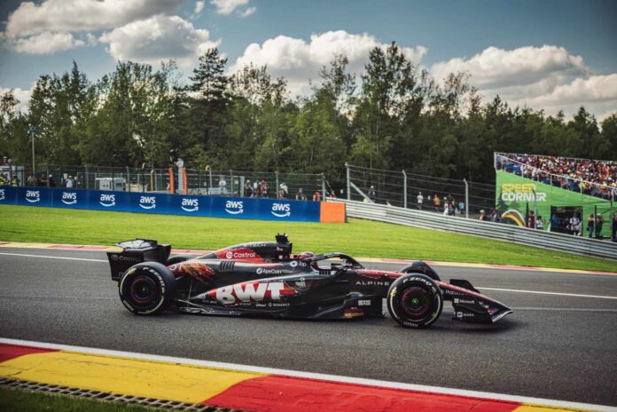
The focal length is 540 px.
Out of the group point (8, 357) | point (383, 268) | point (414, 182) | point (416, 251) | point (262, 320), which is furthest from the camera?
point (414, 182)

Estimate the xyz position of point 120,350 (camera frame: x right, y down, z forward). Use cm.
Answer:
(-222, 170, 639)

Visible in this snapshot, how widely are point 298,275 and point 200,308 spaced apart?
5.08ft

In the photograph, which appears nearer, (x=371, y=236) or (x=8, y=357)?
(x=8, y=357)

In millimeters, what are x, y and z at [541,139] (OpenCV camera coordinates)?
(34021, -9655, 79375)

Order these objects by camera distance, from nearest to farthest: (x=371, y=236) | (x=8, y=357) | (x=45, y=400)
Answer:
(x=45, y=400), (x=8, y=357), (x=371, y=236)

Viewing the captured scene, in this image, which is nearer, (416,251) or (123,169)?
(416,251)

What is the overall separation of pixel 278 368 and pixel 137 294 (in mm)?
3158

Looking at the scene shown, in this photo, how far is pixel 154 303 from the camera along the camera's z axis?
797 cm

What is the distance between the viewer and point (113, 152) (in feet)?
193

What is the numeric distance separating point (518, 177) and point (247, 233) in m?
21.4

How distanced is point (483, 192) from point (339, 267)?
1985cm

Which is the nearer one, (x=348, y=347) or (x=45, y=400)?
(x=45, y=400)

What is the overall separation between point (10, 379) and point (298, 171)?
45.5m

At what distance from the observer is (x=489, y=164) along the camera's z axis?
65.9m

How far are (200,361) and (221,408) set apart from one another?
1.35 metres

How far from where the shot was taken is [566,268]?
620 inches

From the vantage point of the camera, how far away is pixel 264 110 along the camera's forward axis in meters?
53.2

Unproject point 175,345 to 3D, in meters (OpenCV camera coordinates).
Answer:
(-1.63, 1.70, 6.62)

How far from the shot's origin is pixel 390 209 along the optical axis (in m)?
26.8

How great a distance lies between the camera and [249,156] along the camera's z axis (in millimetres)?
53969

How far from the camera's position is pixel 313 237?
64.5 feet

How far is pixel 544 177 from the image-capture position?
33.5 metres
